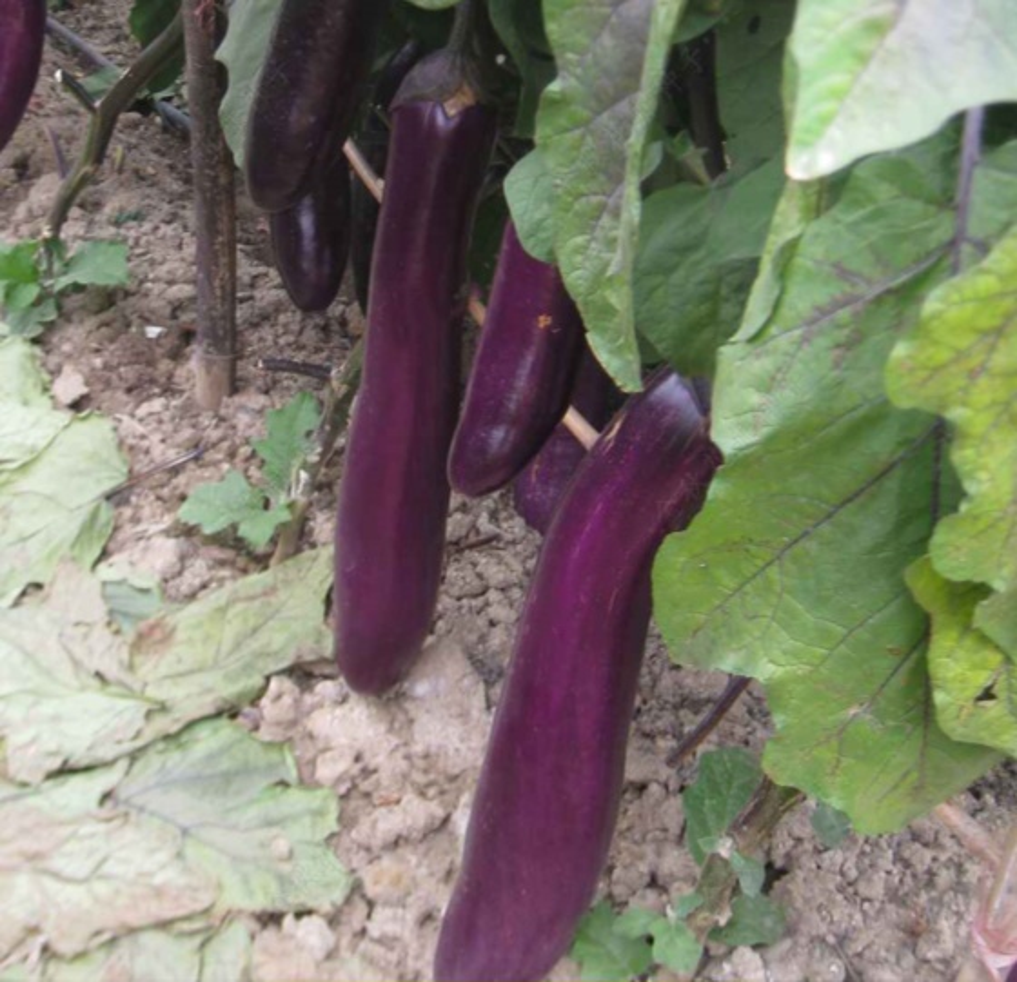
Check the length of the purple eggplant located at (x=411, y=374).
a. 3.7cm
b. 7.4cm
c. 15.0cm
d. 30.2cm

d. 30.2cm

the purple eggplant located at (x=411, y=374) how wide
a. 2.2cm
b. 1.2cm
c. 4.1cm

c. 4.1cm

For the log: distance between the green leaf located at (x=240, y=817) and the purple eggplant located at (x=411, y=374)?
a. 79.6cm
b. 43.0cm
c. 23.2cm

c. 23.2cm

